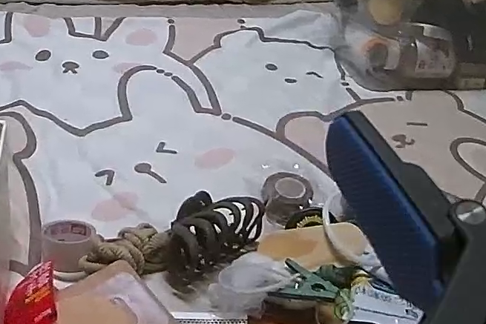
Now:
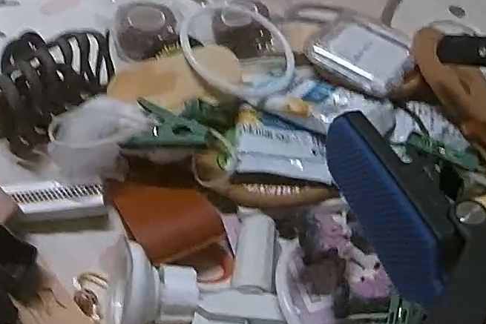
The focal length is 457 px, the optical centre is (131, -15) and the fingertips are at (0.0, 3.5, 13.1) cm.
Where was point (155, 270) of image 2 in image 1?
out of view
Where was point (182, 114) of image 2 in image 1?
[317, 274]
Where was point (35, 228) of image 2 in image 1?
out of view
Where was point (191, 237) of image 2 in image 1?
out of view
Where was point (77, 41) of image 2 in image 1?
[244, 207]
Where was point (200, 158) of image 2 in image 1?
[321, 307]
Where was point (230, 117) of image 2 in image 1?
[348, 278]
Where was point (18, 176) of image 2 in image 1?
[177, 304]
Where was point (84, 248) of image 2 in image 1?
out of view
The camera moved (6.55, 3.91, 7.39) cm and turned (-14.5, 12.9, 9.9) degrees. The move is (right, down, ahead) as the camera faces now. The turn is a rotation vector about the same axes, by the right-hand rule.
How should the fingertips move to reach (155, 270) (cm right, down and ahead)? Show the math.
Match in image 1: out of view, so can't triangulate
Depth by eye ~ 17.4 cm
Right of the camera ~ 1.1 cm
Down from the camera ~ 12.6 cm
From the fingertips = (right, down, depth) - fingertips = (1.1, 12.6, 17.4) - (0.0, 3.5, 13.1) = (1.1, 9.1, 4.3) cm
Between the fingers? no
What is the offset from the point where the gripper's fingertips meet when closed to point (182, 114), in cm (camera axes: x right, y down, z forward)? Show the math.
Match in image 1: (317, 274)
Lens distortion: too large to triangulate
Depth by eye ~ 24.7 cm
Right of the camera ~ 2.9 cm
Down from the camera ~ 7.2 cm
From the fingertips = (right, down, depth) - fingertips = (2.9, 7.2, 24.7) - (0.0, 3.5, 13.1) = (2.9, 3.7, 11.6) cm
Between the fingers? no
